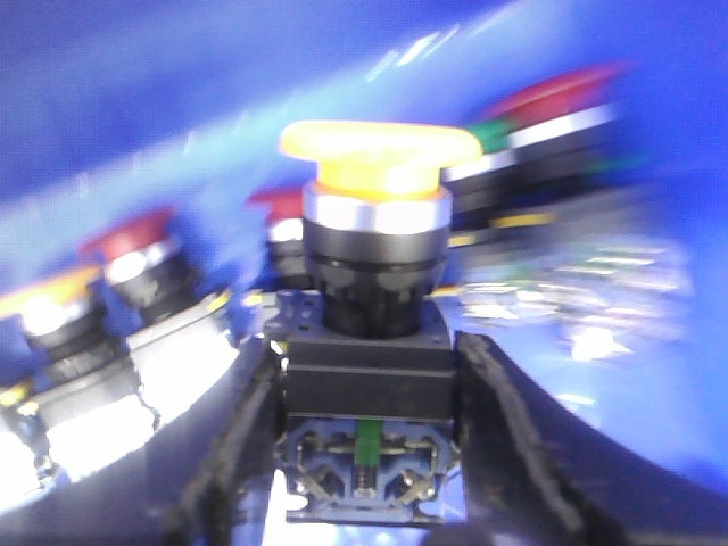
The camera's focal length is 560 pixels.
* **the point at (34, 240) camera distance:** 0.229 m
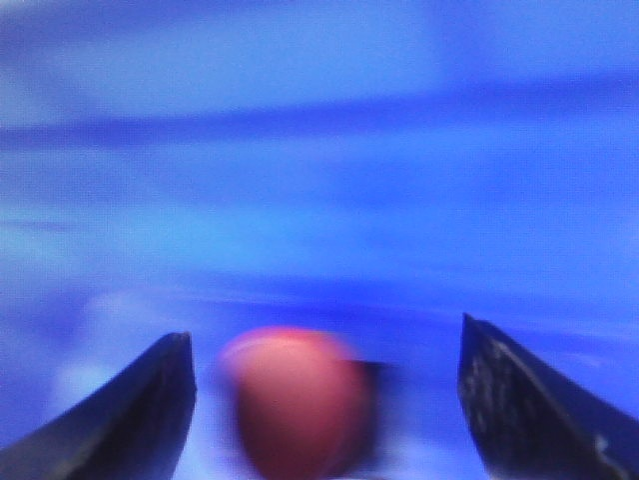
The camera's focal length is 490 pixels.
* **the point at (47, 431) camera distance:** 0.075 m
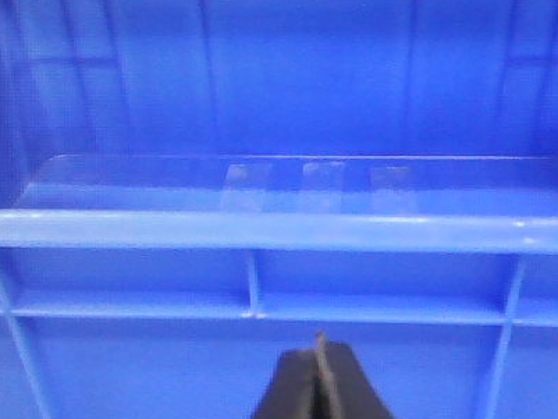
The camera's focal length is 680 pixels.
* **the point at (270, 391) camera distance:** 0.096 m
